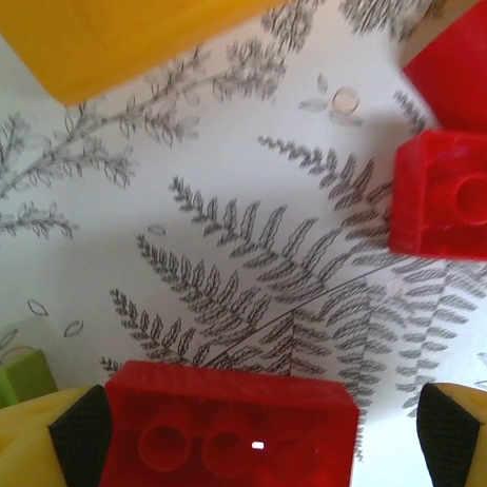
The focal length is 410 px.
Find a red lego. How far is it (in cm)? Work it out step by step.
Pixel: (206, 436)
Edges: (114, 433), (354, 449)
Size in the image = √((354 - 114)² + (449 - 433)²) = 241 px
Physical size ≈ 5.7 cm
Distance = focal length × physical size / size in the image = 410 × 5.7 / 241 = 9.7 cm
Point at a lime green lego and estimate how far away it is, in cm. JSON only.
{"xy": [23, 380], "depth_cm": 11.0}
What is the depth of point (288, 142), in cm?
12.2
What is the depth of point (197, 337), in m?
0.124
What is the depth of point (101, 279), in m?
0.122
